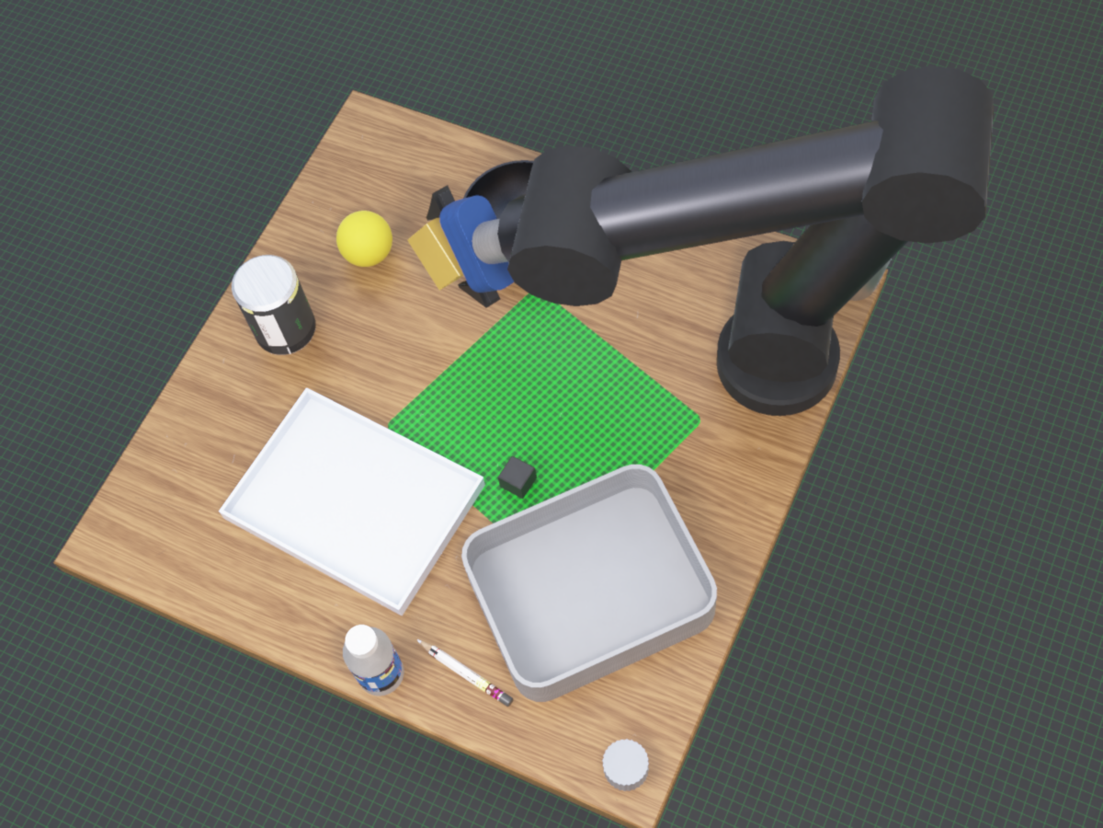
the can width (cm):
7
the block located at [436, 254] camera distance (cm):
157
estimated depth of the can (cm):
162
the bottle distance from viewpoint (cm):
144
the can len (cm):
12
